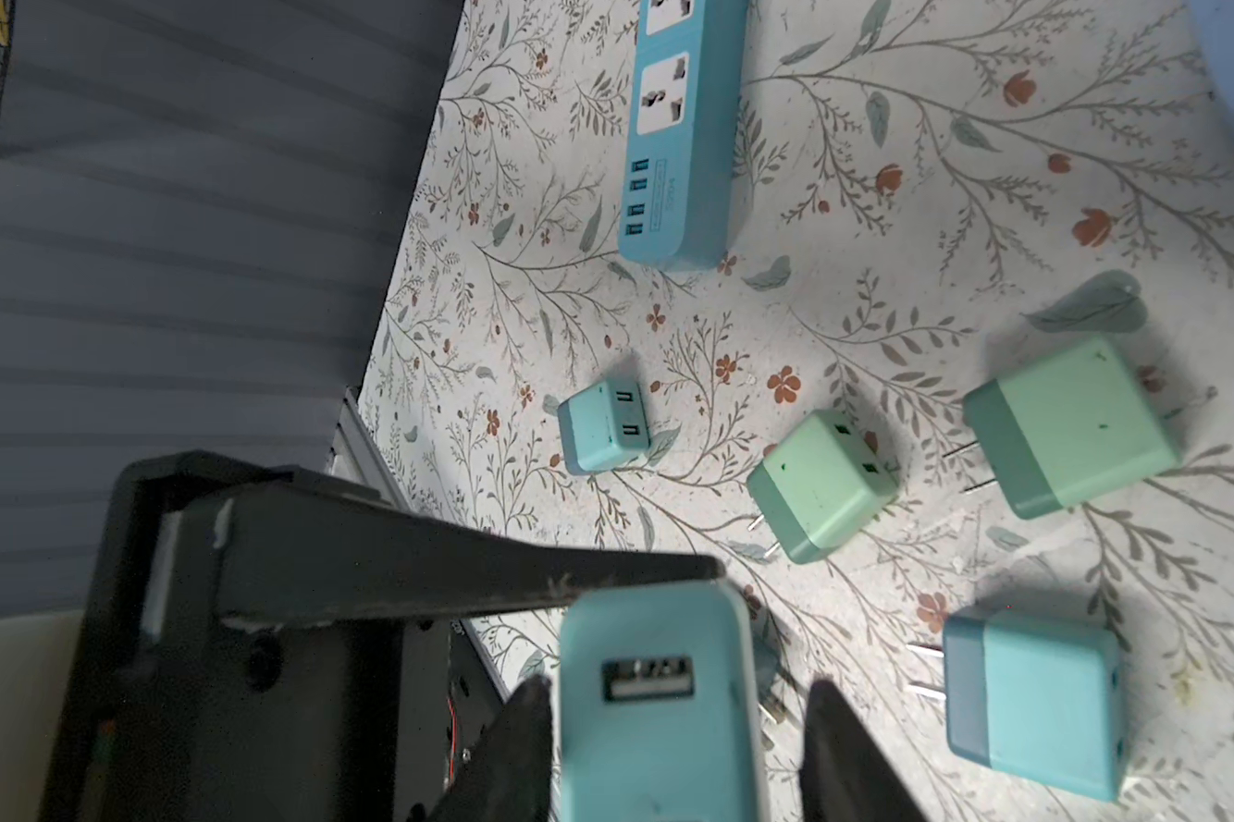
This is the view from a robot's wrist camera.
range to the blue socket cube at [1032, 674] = 185 mm.
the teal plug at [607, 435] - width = 50 mm.
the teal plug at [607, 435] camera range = 331 mm.
